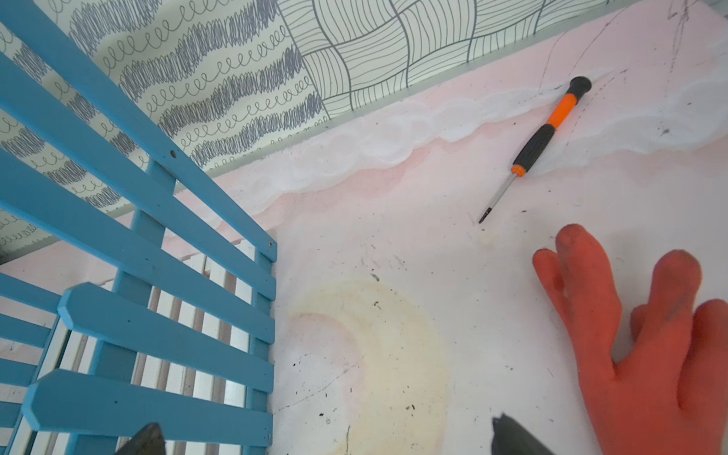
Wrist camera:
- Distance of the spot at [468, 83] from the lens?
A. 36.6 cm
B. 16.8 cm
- A. 36.6 cm
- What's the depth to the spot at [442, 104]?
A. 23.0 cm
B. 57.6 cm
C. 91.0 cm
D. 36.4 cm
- D. 36.4 cm
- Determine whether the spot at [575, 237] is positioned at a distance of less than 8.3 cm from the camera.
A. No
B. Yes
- A. No
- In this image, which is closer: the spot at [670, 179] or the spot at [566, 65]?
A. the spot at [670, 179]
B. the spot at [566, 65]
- A. the spot at [670, 179]
